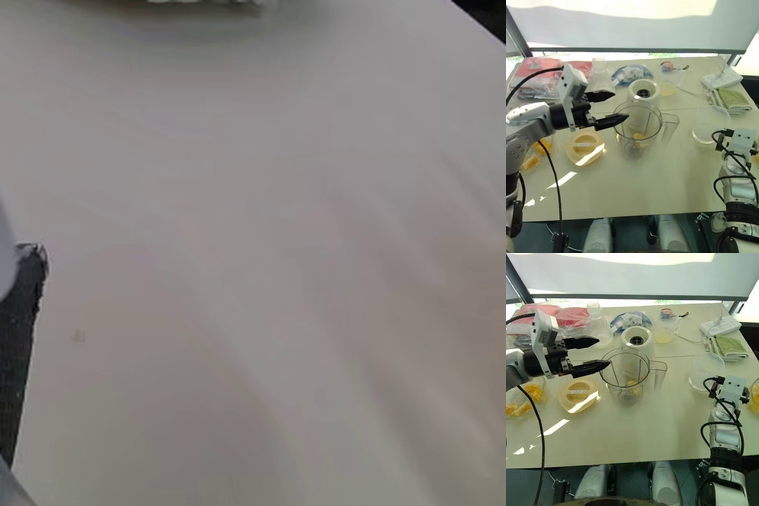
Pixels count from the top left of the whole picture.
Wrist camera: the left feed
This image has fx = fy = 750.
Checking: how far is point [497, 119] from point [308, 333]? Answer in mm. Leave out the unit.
142
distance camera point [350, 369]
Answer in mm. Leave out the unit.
173
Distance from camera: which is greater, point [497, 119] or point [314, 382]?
point [497, 119]
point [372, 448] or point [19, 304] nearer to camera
point [19, 304]
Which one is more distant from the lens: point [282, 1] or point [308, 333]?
point [282, 1]
